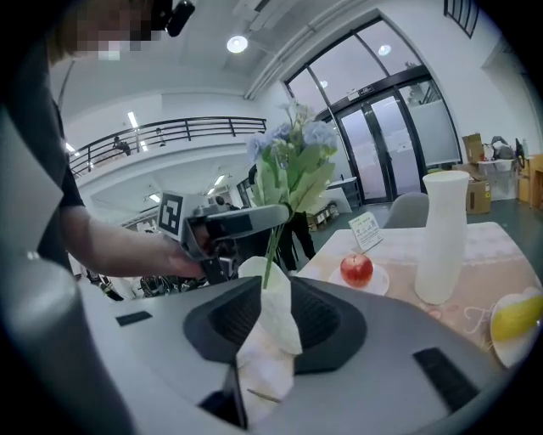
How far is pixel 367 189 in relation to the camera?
110.30 inches

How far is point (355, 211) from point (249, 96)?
523.4 cm

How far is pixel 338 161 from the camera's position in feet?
10.320

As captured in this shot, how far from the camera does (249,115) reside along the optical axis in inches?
150.19

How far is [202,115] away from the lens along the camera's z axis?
9.544 feet

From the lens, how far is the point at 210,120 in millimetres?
3012

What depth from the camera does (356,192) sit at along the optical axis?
2.915 meters

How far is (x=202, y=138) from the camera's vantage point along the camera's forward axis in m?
2.888

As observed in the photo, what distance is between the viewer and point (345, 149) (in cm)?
284.1

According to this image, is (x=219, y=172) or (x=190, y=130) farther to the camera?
(x=219, y=172)

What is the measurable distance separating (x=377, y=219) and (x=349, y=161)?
1689mm

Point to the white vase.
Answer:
(269, 318)

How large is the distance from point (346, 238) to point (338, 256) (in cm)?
13.0

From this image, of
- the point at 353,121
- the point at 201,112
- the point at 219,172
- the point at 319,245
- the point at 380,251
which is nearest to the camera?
the point at 380,251

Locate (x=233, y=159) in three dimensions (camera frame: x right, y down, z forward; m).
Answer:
(-1.200, -1.641, 3.695)

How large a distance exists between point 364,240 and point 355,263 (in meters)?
0.172

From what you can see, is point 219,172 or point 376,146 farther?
point 219,172

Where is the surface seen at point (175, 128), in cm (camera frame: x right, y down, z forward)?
(-253.0, -217.4, 248.4)
